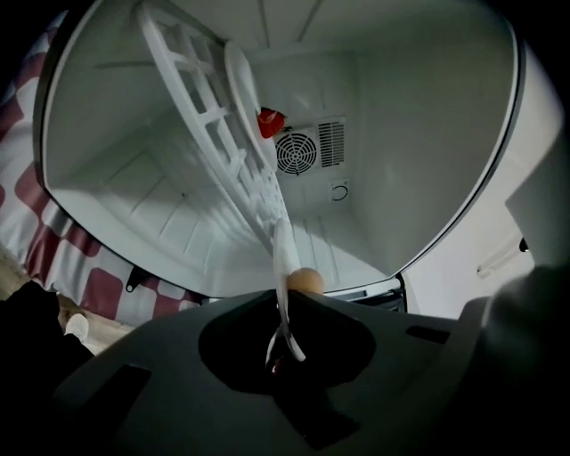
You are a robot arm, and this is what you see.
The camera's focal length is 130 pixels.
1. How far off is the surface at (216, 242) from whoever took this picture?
Roughly 34.3 centimeters from the viewpoint.
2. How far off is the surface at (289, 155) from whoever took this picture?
Roughly 22.7 centimeters from the viewpoint.
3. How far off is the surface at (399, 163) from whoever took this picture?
Roughly 14.0 centimeters from the viewpoint.
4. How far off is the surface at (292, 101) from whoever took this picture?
Roughly 16.3 centimeters from the viewpoint.
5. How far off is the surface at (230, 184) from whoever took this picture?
Roughly 7.1 centimeters from the viewpoint.
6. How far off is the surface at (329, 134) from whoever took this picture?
Roughly 20.7 centimeters from the viewpoint.
